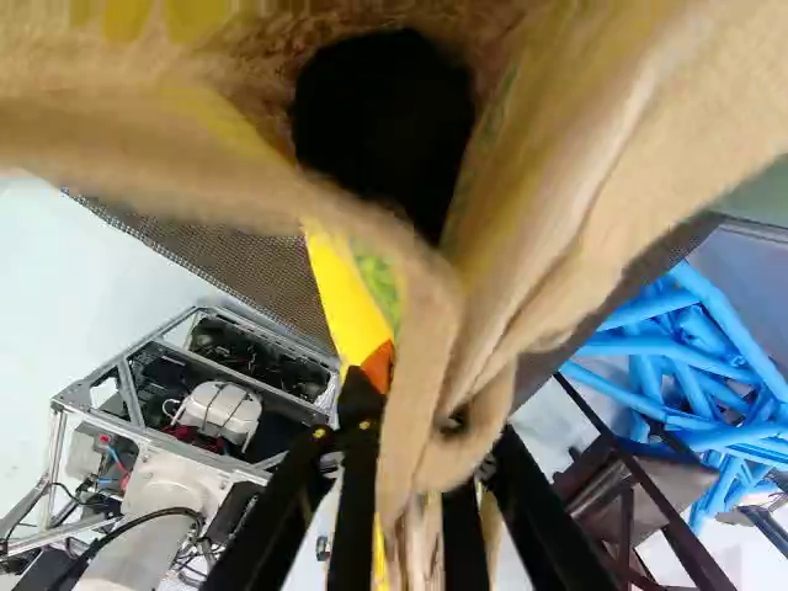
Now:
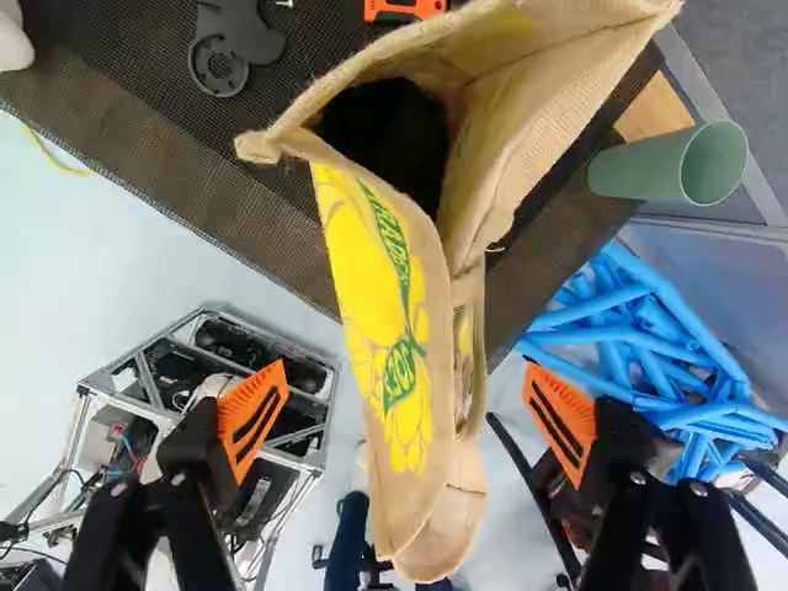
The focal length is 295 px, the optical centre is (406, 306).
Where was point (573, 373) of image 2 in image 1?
[598, 385]
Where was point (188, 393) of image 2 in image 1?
[178, 402]
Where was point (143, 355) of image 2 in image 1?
[127, 362]
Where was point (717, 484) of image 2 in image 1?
[741, 503]
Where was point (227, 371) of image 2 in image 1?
[221, 377]
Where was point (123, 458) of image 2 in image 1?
[112, 468]
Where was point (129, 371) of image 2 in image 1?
[111, 381]
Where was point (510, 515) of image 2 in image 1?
hidden
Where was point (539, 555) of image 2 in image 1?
hidden
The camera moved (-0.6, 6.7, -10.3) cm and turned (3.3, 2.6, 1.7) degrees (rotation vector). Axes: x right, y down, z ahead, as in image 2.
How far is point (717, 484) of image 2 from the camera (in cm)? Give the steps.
Same point in image 1: (741, 503)
Lens distortion: too large to triangulate
Depth ~ 160.8 cm
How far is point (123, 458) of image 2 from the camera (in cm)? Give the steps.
Same point in image 1: (112, 468)
Lens distortion: too large to triangulate
Depth ~ 73.4 cm
